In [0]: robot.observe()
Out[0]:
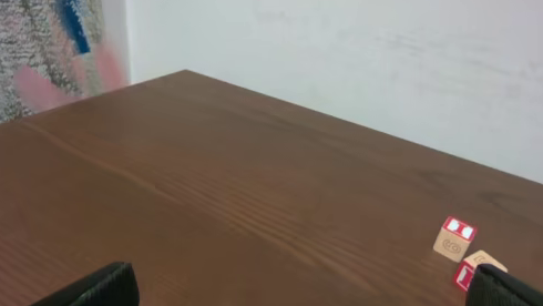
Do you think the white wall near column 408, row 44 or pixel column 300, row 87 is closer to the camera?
white wall near column 408, row 44

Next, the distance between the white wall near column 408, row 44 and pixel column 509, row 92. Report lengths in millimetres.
173

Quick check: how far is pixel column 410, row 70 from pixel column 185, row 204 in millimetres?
426

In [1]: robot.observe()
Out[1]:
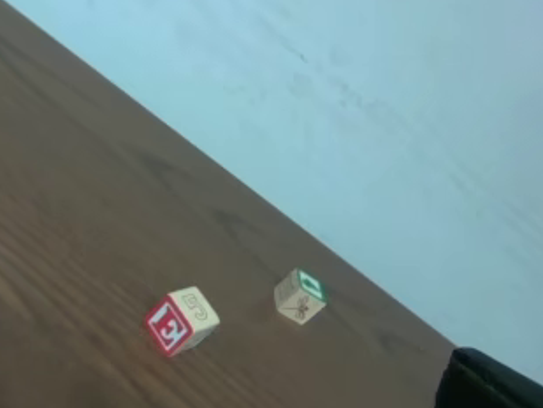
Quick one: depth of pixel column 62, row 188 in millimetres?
404

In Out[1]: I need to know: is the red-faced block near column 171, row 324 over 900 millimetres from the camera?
No

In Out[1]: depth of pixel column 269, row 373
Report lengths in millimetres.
424

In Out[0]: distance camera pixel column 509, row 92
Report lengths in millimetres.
526

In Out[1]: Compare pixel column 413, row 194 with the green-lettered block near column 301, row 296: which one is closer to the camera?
green-lettered block near column 301, row 296

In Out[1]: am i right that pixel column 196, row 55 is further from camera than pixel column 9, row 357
Yes

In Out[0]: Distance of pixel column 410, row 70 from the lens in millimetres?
589

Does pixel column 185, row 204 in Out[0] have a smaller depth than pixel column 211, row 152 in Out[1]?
Yes

